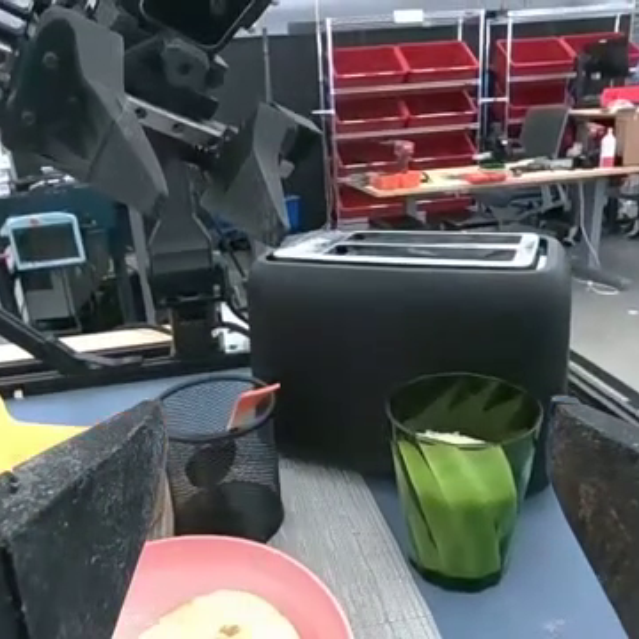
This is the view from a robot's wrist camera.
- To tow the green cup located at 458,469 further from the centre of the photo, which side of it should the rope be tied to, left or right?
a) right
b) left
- a) right
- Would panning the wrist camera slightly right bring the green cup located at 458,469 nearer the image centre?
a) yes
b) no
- a) yes
